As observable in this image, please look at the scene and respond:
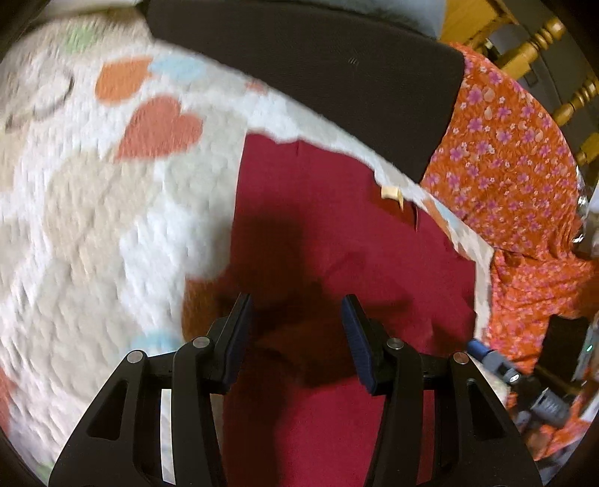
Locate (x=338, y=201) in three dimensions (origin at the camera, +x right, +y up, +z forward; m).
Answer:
(0.044, 0.046, 0.235)

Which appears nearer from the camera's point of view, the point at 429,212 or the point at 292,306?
the point at 292,306

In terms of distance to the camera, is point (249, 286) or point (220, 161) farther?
point (220, 161)

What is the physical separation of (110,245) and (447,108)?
0.47m

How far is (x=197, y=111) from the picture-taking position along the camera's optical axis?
0.20m

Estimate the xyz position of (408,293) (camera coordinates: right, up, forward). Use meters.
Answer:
(0.130, -0.056, 0.241)

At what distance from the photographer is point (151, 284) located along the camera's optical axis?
5.64 inches

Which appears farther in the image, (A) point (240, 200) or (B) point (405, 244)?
(B) point (405, 244)

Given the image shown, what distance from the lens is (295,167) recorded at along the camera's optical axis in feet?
0.72

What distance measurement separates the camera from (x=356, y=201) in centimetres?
25.0

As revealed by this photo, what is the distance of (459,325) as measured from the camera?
10.42 inches

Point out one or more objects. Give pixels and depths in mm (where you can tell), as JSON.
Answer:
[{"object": "dark cushion", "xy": [318, 75], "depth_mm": 285}, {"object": "orange flowered cloth", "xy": [517, 161]}, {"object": "dark red garment", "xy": [337, 240], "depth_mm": 217}, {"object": "beige neck label", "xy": [389, 193], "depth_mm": 292}]

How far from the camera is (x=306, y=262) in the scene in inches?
7.58

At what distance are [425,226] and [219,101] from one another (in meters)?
0.33

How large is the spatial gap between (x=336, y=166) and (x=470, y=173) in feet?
1.12

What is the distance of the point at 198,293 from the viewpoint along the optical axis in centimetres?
16.1

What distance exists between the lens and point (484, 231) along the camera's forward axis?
19.33 inches

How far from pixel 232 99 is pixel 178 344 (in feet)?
0.87
